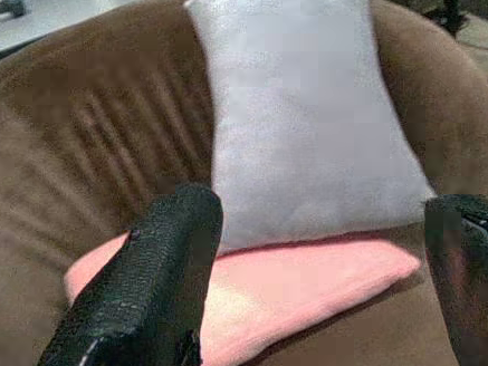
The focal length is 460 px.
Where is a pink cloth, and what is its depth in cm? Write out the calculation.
Location: (268, 294)
Edge pixels: (264, 249), (305, 327)
Size in the image = √((305 - 264)² + (327 - 249)²) = 88 px
True size ≈ 10.0 cm
Distance = focal length × true size / size in the image = 460 × 10.0 / 88 = 52.3 cm
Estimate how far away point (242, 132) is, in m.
0.540
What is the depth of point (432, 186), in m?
0.678
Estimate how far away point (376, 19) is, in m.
0.681
